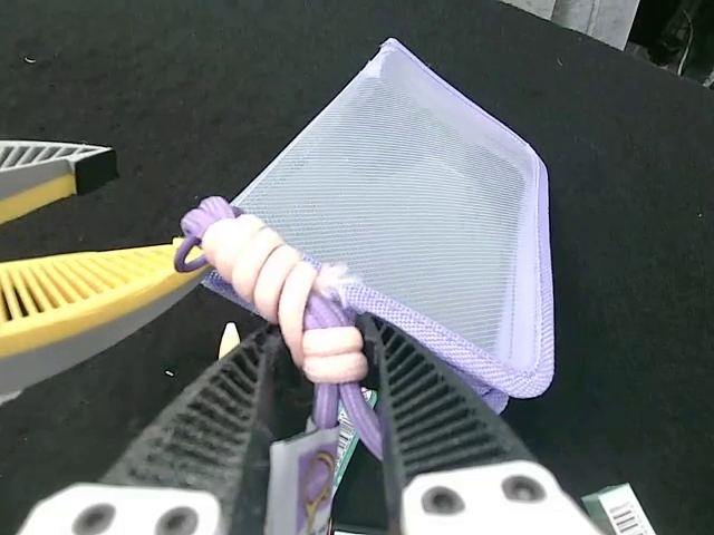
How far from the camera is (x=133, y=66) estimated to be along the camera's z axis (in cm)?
35.9

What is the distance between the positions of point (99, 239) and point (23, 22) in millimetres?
219

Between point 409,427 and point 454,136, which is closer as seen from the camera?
point 409,427

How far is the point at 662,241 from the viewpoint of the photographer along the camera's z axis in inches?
11.61

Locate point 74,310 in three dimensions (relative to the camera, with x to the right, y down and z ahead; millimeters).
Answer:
(-67, 12, 123)

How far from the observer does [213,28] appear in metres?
0.38

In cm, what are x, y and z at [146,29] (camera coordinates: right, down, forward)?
(-15.2, -17.4, 37.9)

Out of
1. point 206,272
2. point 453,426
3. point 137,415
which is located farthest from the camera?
point 137,415

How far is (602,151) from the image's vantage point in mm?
328

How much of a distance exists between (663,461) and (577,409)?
42 mm

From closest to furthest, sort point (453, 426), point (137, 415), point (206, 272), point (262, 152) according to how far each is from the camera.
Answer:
point (453, 426) → point (206, 272) → point (137, 415) → point (262, 152)

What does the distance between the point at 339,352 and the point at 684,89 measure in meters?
0.36

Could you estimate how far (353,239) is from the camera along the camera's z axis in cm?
23.1

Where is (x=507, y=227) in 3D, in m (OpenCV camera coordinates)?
(0.086, -0.019, 0.280)

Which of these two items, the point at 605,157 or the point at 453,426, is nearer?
the point at 453,426

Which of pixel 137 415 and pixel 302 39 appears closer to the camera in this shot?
pixel 137 415

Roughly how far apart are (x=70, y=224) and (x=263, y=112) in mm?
138

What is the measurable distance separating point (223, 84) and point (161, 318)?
17.7 centimetres

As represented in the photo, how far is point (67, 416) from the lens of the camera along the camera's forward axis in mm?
238

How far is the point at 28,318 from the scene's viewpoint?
11.8 cm

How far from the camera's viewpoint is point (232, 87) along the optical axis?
0.35 metres

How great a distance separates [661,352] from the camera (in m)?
0.26

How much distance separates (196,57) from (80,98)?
0.08 meters
